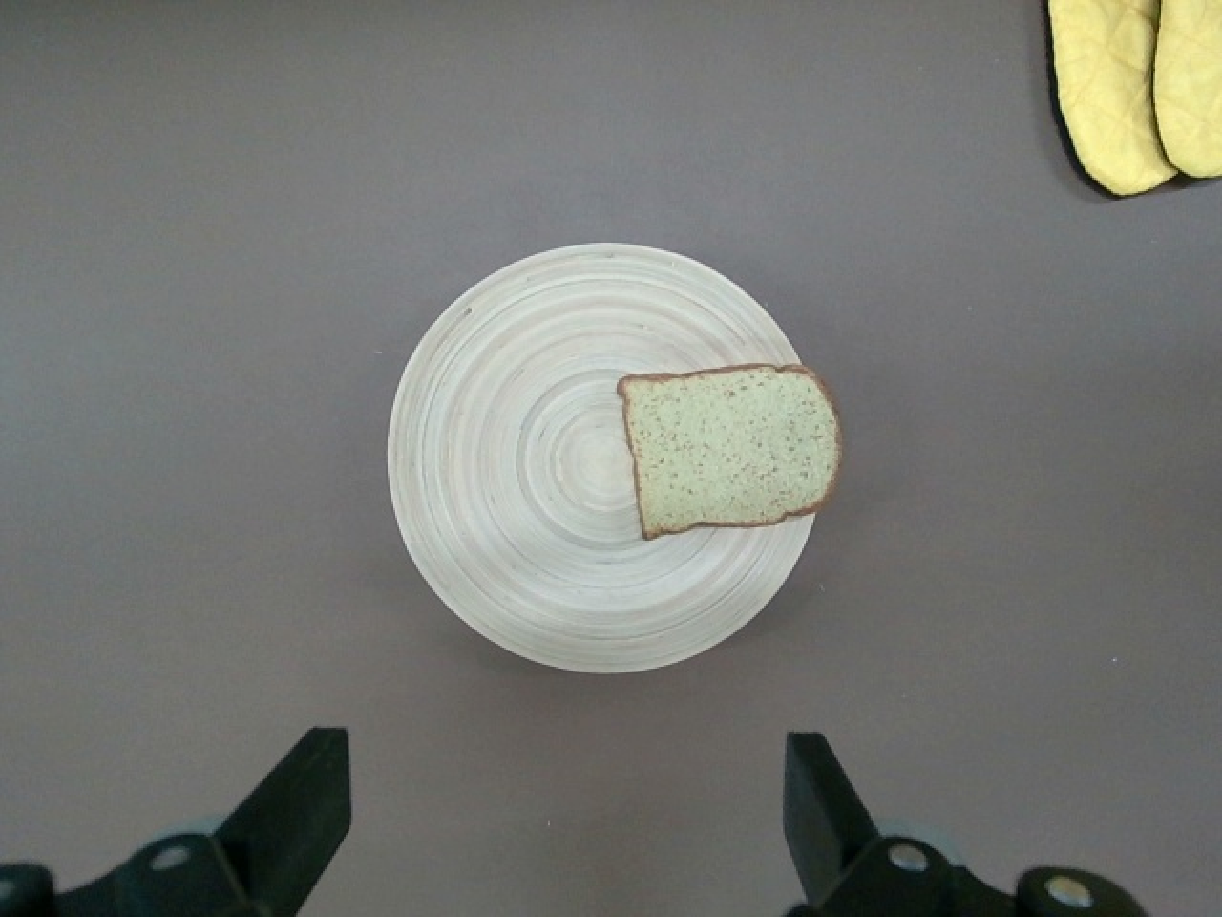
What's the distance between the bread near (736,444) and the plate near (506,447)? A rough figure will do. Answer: 16 centimeters
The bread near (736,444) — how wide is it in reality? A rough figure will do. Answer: 14 centimeters
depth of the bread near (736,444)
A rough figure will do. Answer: 50 centimeters
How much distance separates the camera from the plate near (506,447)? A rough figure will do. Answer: 53 centimeters
